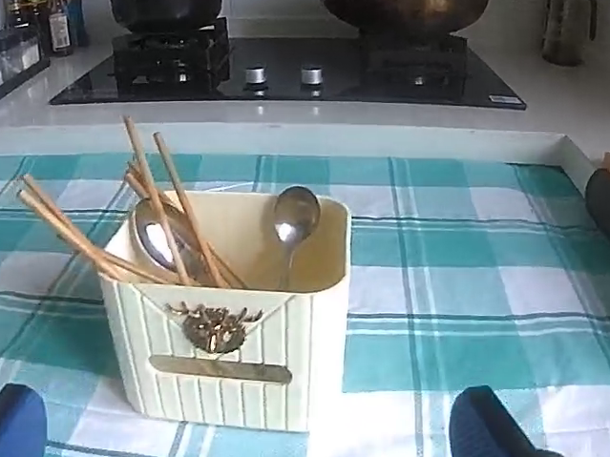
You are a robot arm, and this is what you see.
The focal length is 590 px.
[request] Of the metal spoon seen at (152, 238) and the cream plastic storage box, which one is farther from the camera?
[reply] metal spoon
